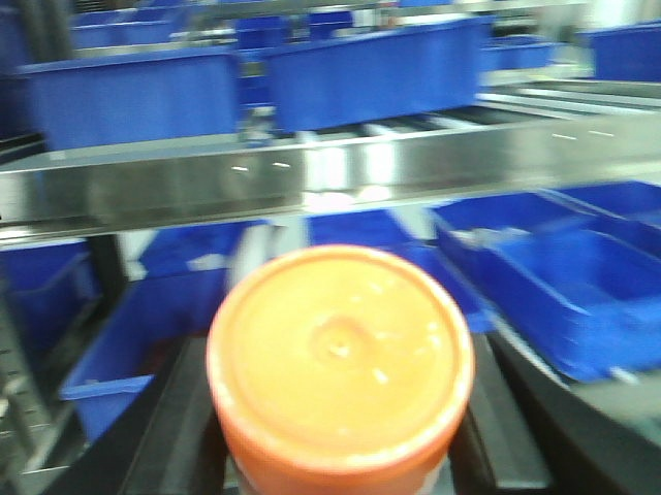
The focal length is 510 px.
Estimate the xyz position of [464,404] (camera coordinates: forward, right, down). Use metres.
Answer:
(0.085, 0.023, 0.029)

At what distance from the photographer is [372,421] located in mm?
81

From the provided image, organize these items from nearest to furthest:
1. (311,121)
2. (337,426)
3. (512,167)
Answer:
1. (337,426)
2. (512,167)
3. (311,121)

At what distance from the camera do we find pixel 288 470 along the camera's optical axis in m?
0.08

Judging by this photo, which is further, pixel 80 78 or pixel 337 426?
pixel 80 78

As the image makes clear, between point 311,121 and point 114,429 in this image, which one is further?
point 311,121

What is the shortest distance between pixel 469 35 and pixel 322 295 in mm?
1074

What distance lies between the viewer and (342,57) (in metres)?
0.99

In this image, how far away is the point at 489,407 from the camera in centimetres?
8.8

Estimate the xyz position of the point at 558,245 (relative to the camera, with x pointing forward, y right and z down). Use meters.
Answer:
(1.497, 0.676, 0.043)

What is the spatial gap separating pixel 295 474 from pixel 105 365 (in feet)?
3.79

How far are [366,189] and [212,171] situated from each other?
23.2 cm

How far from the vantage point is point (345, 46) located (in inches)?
39.03

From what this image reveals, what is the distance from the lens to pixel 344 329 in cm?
9.2

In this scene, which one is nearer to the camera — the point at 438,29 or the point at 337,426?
the point at 337,426

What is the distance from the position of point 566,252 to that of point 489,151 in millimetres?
870

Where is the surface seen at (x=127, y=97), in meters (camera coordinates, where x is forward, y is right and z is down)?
(0.907, -0.357, -0.239)

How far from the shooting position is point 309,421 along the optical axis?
0.08 m

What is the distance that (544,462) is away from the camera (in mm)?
78

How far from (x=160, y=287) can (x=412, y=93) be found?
842 millimetres

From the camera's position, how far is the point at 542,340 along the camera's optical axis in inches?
47.43

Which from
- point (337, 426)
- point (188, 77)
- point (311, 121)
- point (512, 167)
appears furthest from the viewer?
point (311, 121)

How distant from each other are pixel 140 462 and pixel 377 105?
1.05 metres
